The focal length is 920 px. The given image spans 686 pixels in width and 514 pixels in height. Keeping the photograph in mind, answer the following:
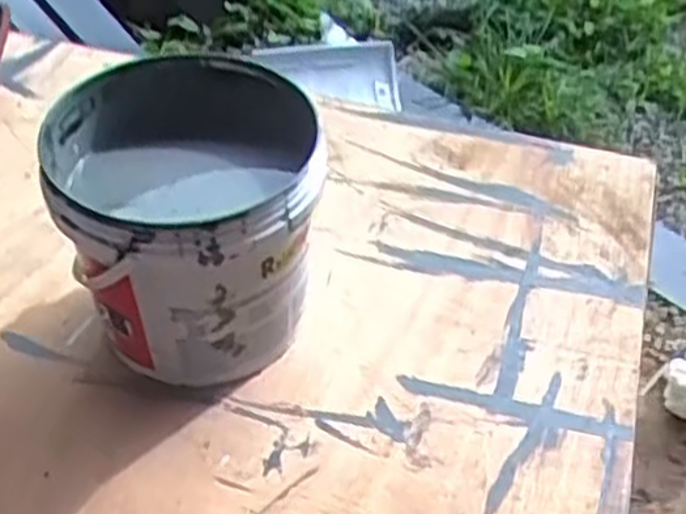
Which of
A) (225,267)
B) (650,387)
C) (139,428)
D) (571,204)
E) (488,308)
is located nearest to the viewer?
(225,267)

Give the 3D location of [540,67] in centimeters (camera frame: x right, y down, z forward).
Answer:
(47.9, -46.0, 224.9)

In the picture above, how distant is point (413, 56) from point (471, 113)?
1.003ft

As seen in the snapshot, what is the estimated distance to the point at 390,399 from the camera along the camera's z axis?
28.52 inches

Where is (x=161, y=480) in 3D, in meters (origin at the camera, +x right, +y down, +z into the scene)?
(-0.132, 0.162, 0.671)

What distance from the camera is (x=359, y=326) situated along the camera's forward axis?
762 millimetres

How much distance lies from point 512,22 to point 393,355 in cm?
189.3

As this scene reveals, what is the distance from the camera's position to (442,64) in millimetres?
2423

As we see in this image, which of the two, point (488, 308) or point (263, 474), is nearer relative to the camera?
point (263, 474)

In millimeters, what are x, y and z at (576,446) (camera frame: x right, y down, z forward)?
(176, 143, 687)

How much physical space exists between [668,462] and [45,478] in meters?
1.206

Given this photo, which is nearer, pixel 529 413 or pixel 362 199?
pixel 529 413

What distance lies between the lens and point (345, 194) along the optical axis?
2.902 ft

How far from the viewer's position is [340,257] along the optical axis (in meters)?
0.827

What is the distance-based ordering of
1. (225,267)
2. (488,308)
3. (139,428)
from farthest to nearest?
(488,308) → (139,428) → (225,267)

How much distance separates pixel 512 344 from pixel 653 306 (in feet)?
3.900

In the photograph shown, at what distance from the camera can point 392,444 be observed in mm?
690

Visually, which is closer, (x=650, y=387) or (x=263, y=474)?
(x=263, y=474)

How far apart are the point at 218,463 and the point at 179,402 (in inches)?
2.49

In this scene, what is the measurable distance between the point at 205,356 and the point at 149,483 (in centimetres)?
10.0

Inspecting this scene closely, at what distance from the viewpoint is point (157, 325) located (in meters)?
0.671

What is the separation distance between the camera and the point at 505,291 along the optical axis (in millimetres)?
805

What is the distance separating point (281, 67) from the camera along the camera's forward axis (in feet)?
5.238
